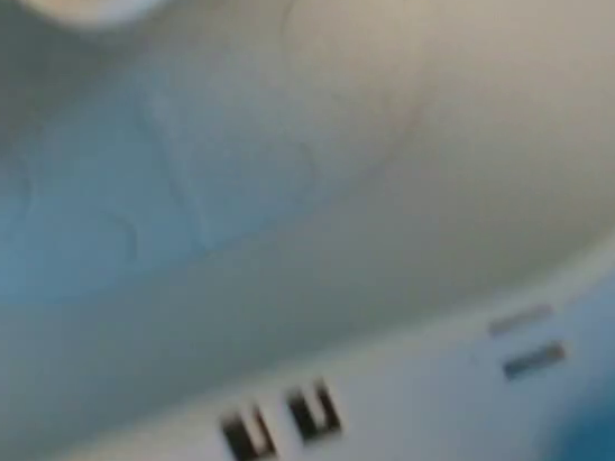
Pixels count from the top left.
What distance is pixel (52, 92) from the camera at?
11.4 cm
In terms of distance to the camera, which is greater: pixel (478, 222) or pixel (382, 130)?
Pixel (382, 130)
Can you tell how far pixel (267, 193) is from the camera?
12.0 cm
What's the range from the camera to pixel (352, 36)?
11.8 cm
